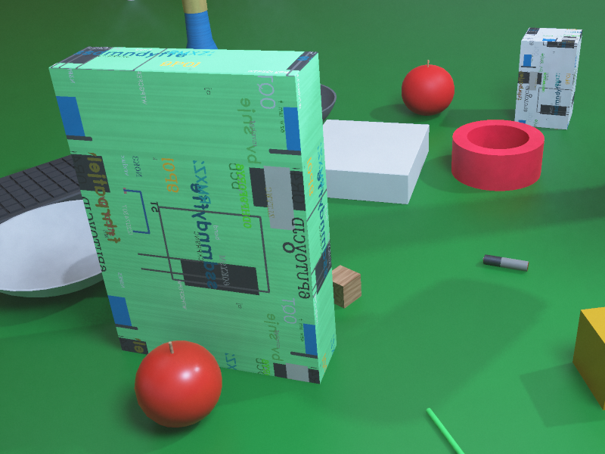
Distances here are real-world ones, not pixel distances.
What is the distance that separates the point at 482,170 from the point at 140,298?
0.458 m

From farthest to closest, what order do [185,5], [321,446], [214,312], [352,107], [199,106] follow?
[352,107] > [185,5] > [214,312] > [321,446] > [199,106]

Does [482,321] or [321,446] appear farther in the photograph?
[482,321]

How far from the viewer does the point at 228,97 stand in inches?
19.22

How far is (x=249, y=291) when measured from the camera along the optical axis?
1.877ft

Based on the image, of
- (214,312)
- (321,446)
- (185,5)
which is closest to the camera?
(321,446)

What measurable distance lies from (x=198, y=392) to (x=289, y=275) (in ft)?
0.368

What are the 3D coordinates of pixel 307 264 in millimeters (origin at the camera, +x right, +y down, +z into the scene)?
(4, 29, 540)

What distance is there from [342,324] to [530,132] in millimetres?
401

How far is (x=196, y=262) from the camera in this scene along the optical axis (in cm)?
57.5

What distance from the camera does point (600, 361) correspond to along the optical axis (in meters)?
0.549

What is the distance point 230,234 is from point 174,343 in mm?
100

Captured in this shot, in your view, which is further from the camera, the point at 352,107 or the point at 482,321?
the point at 352,107

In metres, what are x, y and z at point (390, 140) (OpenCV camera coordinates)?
(0.115, -0.113, 0.928)

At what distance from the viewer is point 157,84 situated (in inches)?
19.71

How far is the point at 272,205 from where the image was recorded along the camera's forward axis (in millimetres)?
522

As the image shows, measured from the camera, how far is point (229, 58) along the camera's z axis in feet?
1.665

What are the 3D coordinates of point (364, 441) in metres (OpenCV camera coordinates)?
(0.048, 0.164, 0.543)

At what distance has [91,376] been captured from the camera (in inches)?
24.85

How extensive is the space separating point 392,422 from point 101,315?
0.317 meters

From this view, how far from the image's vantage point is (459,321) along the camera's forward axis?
66.0cm

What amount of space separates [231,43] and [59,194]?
2.386 feet

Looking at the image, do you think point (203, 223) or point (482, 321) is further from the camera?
point (482, 321)
